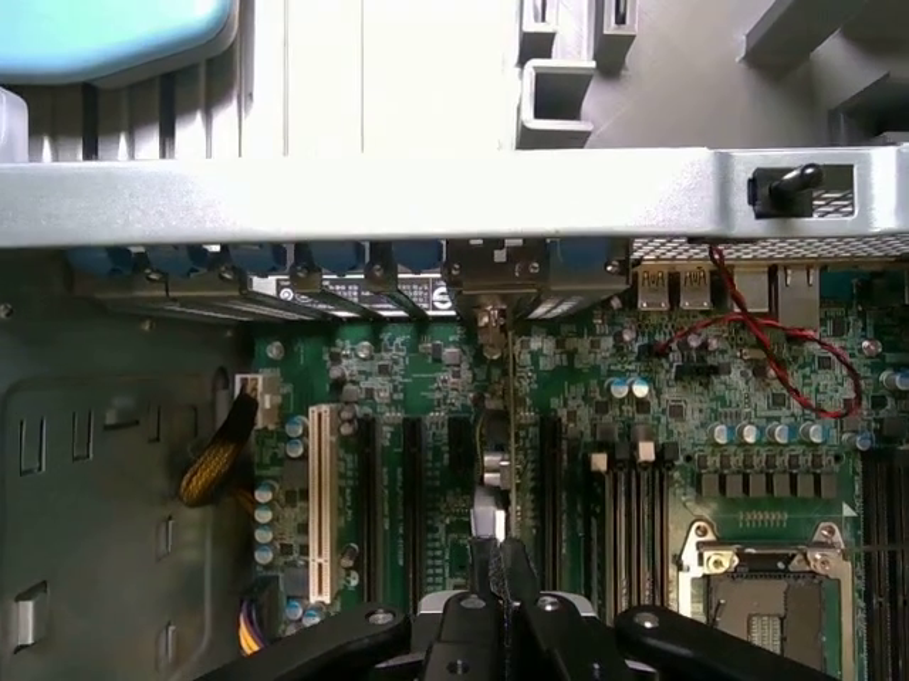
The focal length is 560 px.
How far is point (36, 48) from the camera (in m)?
0.250
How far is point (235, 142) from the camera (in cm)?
27.8
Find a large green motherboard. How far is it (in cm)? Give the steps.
Location: (671, 481)
Opposite edges: (260, 482), (881, 482)
Span in the image = 881 - 260 = 621 px
True span ≈ 28.0 cm
Distance from the camera = focal length * true span / span in the image = 560 * 28.0 / 621 = 25.2 cm
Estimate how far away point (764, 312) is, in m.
0.229
